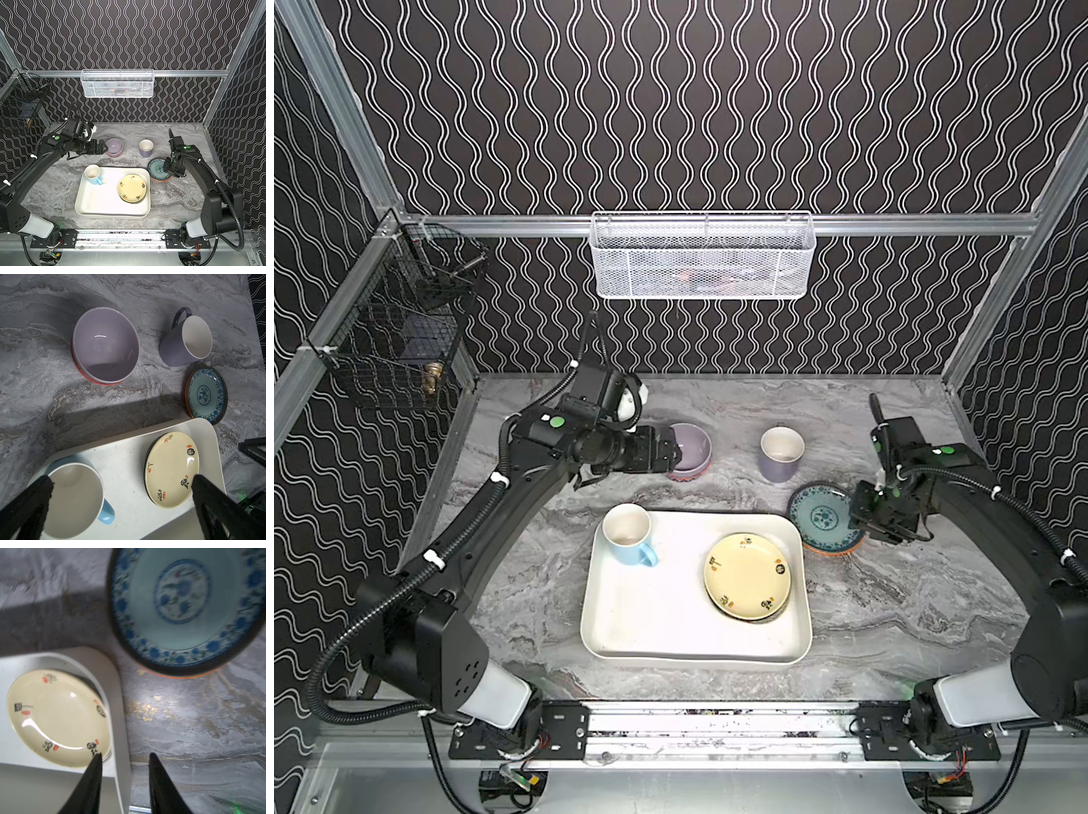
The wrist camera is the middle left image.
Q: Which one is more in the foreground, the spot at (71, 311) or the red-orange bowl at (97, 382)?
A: The closer one is the red-orange bowl at (97, 382).
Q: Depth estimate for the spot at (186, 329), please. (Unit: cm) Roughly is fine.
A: I'd estimate 35 cm.
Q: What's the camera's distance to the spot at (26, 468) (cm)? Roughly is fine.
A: About 25 cm from the camera.
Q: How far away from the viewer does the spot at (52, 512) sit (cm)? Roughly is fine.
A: I'd estimate 20 cm.
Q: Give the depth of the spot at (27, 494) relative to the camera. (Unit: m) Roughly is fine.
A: Maybe 0.08 m.
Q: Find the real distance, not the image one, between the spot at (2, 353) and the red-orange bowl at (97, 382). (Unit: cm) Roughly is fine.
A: They're about 17 cm apart.
